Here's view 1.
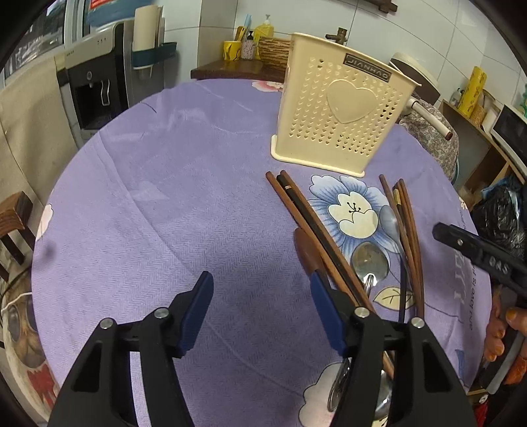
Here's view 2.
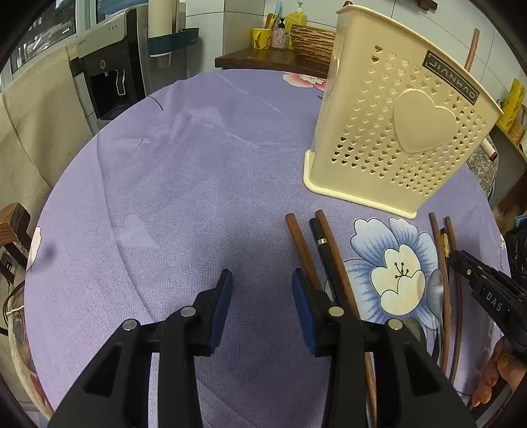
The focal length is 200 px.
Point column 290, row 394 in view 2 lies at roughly 9.0 centimetres from the camera.
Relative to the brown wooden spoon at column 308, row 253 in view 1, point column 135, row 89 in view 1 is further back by 33.9 centimetres.
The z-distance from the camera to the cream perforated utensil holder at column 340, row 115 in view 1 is 18.4 centimetres.
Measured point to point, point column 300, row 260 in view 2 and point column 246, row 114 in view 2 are 20.2 centimetres apart.
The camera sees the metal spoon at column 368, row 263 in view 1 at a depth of 17.0 centimetres.
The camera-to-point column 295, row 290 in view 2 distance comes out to 10.8 centimetres.
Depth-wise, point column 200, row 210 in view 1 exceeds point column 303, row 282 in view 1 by 2.6 centimetres.
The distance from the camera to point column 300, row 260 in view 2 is 13.9 centimetres.
